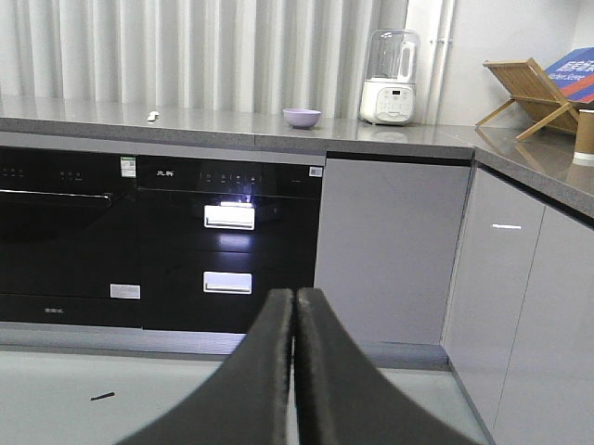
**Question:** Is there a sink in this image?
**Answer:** no

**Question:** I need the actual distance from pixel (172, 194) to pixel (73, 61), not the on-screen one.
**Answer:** 3.1ft

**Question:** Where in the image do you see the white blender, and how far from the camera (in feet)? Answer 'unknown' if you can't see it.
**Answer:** (390, 76), 6.1ft

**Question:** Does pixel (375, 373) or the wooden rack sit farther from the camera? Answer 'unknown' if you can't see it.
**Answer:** the wooden rack

